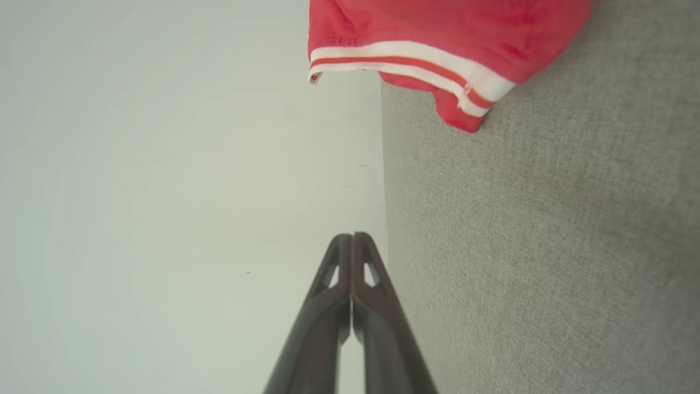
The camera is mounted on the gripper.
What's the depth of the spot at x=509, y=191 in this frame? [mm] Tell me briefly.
167 millimetres, roughly.
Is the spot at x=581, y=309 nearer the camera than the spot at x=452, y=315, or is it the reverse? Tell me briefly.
The spot at x=581, y=309, I think.
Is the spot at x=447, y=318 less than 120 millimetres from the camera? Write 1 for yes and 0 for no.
0
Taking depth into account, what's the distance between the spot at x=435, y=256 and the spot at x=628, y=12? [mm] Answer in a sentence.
That's roughly 208 millimetres.
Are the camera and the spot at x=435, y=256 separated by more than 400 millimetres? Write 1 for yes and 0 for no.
0
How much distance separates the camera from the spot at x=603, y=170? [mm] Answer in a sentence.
I'd say 115 millimetres.
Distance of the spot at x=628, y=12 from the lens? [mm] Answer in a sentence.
It's about 99 millimetres away.
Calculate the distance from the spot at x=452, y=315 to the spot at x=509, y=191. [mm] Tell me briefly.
Straight line: 128 millimetres.
